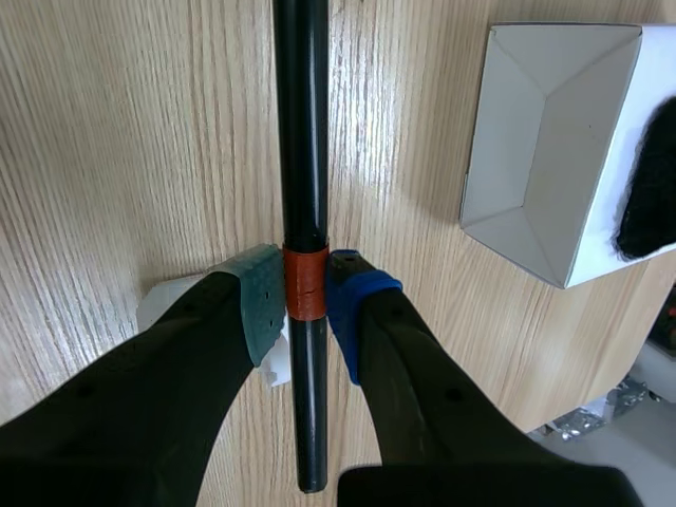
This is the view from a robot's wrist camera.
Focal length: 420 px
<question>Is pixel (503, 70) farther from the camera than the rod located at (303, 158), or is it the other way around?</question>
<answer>pixel (503, 70)</answer>
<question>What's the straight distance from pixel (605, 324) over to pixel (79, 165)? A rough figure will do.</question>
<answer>46 centimeters</answer>
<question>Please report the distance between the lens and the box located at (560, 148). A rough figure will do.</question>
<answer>18 centimeters</answer>
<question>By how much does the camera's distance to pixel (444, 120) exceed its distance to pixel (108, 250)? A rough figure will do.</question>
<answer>4 centimeters</answer>
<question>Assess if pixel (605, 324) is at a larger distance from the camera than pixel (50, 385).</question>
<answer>yes</answer>
